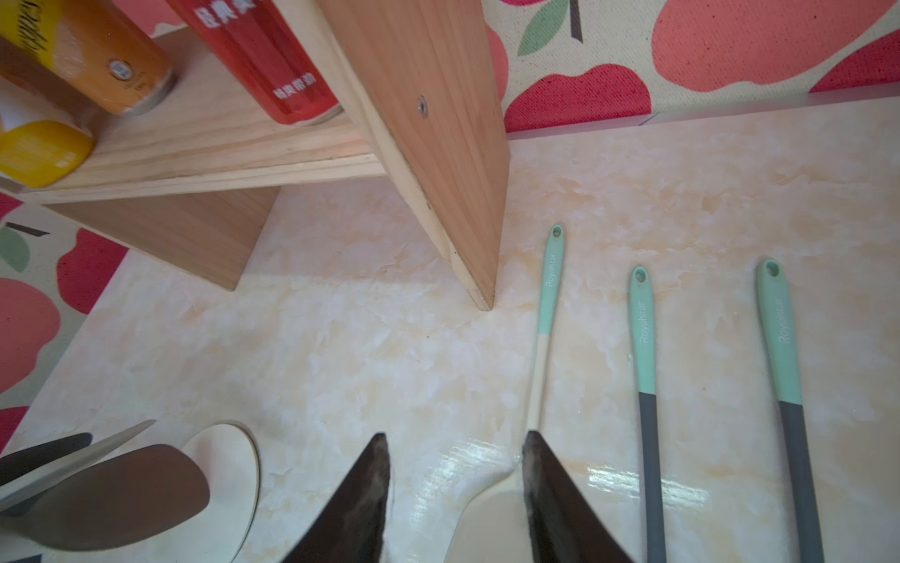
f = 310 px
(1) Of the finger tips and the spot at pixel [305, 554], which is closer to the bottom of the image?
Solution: the spot at pixel [305, 554]
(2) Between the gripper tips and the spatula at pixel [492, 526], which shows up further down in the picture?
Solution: the spatula at pixel [492, 526]
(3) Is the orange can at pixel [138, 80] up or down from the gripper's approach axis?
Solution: up
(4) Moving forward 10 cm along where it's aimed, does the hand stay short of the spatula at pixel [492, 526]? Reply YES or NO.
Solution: NO
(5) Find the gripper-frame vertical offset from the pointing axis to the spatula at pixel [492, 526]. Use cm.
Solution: down 19.2 cm
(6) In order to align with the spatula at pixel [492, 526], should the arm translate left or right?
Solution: right
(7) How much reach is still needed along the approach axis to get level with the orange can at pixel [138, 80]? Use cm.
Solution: roughly 22.0 cm
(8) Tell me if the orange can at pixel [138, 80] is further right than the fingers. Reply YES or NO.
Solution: NO
